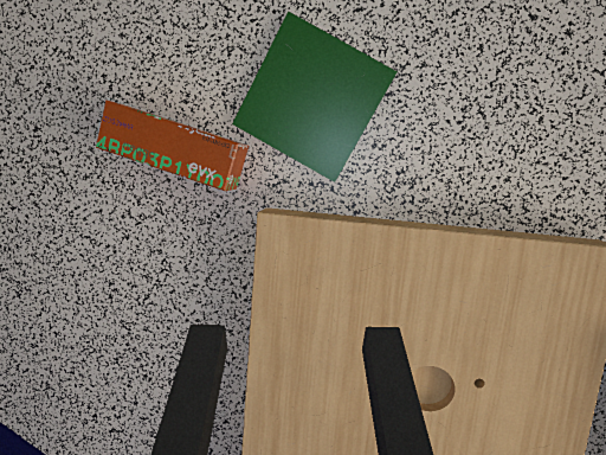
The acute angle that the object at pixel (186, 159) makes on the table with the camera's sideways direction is 18°.
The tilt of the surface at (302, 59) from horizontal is 0°.
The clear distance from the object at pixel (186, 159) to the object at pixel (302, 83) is 0.005 m.
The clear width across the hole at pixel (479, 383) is 0.005 m.
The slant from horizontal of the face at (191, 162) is 0°.
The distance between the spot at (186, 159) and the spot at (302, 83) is 0.066 m.
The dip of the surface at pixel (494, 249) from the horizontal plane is 0°.
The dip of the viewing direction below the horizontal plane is 79°.
